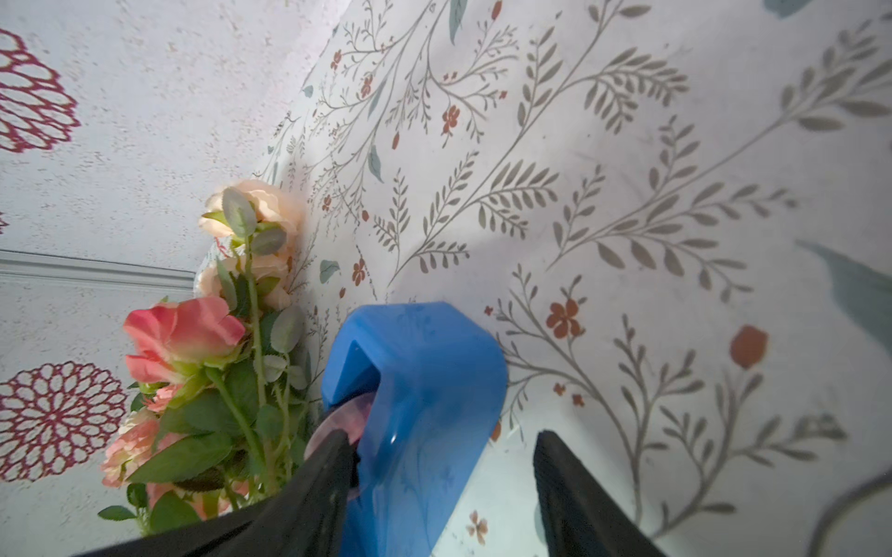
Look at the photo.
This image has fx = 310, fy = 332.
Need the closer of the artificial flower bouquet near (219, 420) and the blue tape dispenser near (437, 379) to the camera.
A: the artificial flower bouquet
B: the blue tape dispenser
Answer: B
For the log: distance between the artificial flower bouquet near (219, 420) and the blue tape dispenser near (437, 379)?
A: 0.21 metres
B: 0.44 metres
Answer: A
